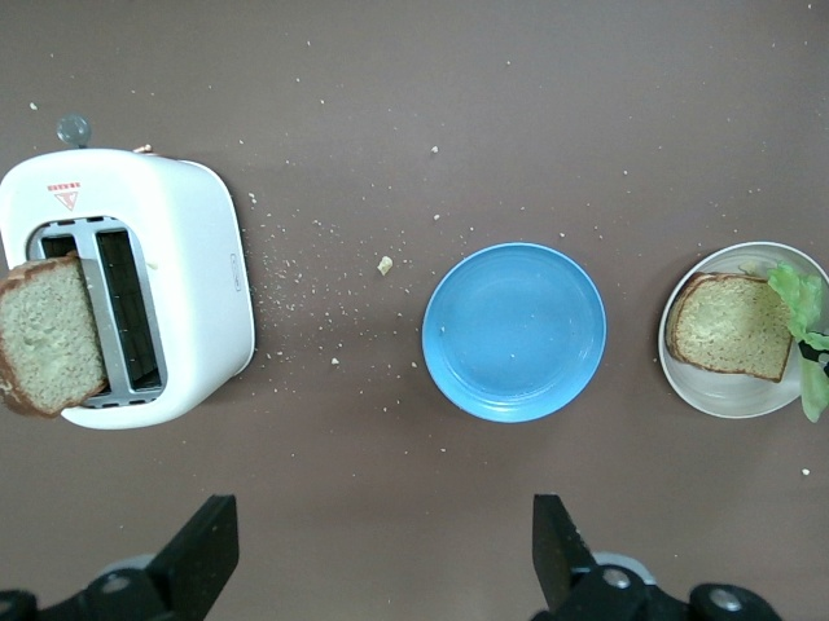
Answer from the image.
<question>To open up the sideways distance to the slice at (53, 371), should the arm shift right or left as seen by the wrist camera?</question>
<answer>right</answer>
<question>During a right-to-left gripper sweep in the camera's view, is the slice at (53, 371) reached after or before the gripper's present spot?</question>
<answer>after</answer>
